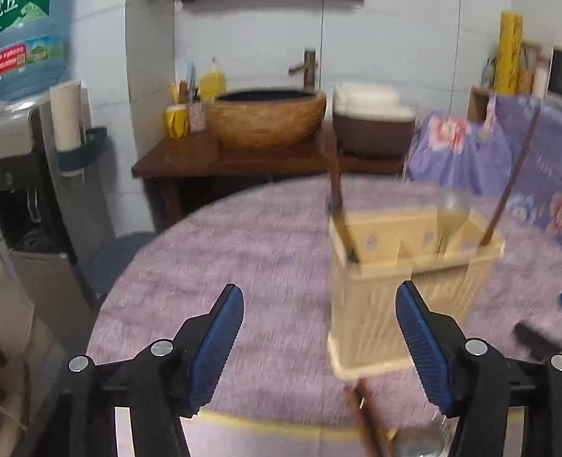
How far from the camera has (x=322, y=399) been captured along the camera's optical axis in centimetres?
27.0

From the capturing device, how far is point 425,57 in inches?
40.71

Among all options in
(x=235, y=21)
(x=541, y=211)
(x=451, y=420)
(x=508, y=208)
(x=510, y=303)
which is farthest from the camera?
(x=235, y=21)

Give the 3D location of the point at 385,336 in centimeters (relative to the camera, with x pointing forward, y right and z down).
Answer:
(25.3, 9.1, 9.9)

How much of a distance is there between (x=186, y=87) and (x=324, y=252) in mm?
948

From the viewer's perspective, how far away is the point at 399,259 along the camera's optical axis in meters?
0.28

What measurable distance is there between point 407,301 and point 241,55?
47.37 inches

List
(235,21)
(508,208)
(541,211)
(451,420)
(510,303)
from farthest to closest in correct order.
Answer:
1. (235,21)
2. (508,208)
3. (541,211)
4. (510,303)
5. (451,420)

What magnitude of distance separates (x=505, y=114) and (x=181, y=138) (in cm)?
121.0

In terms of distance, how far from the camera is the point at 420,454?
203 millimetres

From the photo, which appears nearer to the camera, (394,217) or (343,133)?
(394,217)

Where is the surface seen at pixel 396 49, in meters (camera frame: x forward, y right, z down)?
(1.028, 0.452, -0.722)

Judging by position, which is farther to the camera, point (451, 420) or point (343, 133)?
point (343, 133)

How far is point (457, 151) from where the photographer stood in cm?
75.0

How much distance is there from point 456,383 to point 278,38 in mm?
1232

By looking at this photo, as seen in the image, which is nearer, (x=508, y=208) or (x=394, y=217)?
(x=394, y=217)

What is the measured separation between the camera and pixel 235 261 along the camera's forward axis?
0.46m

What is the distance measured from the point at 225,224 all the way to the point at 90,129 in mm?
613

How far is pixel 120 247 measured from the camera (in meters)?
0.93

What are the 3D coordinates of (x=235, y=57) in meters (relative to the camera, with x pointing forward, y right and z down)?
(1.066, -0.196, -0.658)

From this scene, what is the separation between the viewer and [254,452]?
0.740ft

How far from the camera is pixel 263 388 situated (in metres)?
0.28

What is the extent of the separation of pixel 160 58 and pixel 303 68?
530mm
